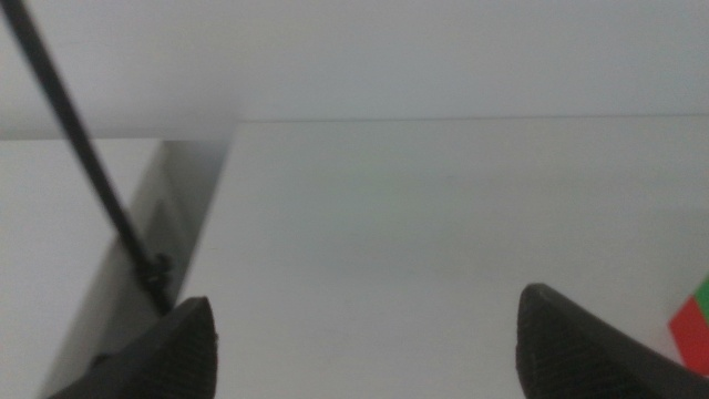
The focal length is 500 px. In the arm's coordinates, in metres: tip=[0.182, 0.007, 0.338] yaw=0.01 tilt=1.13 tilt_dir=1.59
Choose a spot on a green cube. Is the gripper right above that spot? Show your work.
Green cube: at (704, 298)
Spot straight below the gripper: below the image
Offset right in the image ≈ 0.280 m
Offset up in the image ≈ 0.167 m
Image right, in the arm's axes = (cos(yaw), sin(yaw)) = (cos(0.01), sin(0.01)) = (1.000, 0.010)
Image up, in the arm's axes = (-sin(yaw), cos(yaw)) = (-0.010, 1.000)
Move = offset right × image right + offset up × image up = 0.280 × (1.000, 0.010) + 0.167 × (-0.010, 1.000) = (0.278, 0.170) m
Target = tip + move = (0.182, 0.007) + (0.278, 0.170) = (0.460, 0.177) m
Length of the move = √(0.278² + 0.170²) = 0.326 m
Lined up (within 0.02 m)? 0.326 ≥ 0.02, so no
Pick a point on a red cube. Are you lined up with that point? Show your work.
Red cube: at (695, 334)
Spot straight below the gripper: below the image
Offset right in the image ≈ 0.276 m
Offset up in the image ≈ 0.149 m
Image right, in the arm's axes = (cos(yaw), sin(yaw)) = (cos(0.01), sin(0.01)) = (1.000, 0.010)
Image up, in the arm's axes = (-sin(yaw), cos(yaw)) = (-0.010, 1.000)
Move = offset right × image right + offset up × image up = 0.276 × (1.000, 0.010) + 0.149 × (-0.010, 1.000) = (0.275, 0.152) m
Target = tip + move = (0.182, 0.007) + (0.275, 0.152) = (0.457, 0.159) m
Length of the move = √(0.275² + 0.152²) = 0.314 m
Lined up (within 0.02 m)? 0.314 ≥ 0.02, so no
